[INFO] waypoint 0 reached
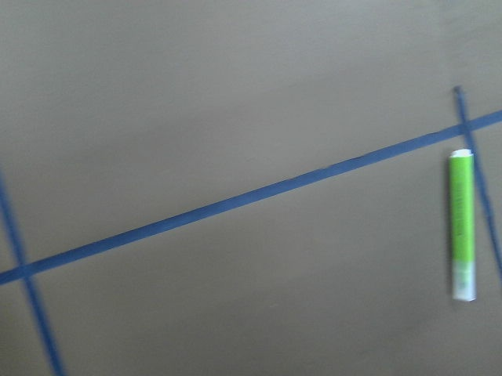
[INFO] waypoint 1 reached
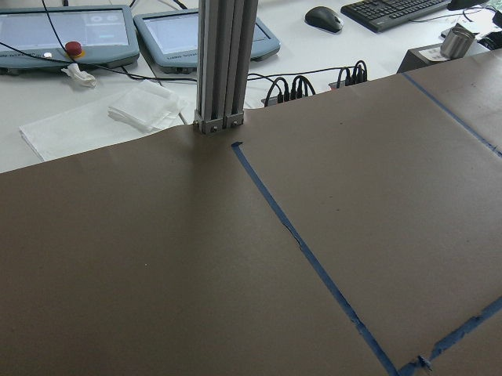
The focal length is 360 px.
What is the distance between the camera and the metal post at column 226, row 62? 17.5 inches
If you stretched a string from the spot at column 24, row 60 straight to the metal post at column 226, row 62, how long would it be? 18.8 inches
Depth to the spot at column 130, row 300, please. 14.4 inches
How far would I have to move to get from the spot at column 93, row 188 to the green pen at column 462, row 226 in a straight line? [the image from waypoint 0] 12.9 inches
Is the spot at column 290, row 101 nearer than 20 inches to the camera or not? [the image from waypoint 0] yes
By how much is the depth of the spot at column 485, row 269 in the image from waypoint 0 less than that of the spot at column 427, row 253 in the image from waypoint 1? 4.2 inches
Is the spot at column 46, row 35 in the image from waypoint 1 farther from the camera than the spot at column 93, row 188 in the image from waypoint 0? yes
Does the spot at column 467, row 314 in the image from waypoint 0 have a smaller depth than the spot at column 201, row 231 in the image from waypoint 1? yes
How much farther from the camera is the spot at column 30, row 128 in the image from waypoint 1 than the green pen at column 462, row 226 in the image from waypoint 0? 11.6 inches
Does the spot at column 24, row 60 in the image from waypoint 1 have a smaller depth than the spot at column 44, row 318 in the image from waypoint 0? no
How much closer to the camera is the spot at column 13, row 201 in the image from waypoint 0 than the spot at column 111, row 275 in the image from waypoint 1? 2.9 inches
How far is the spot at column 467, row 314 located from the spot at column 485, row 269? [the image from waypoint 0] 1.8 inches
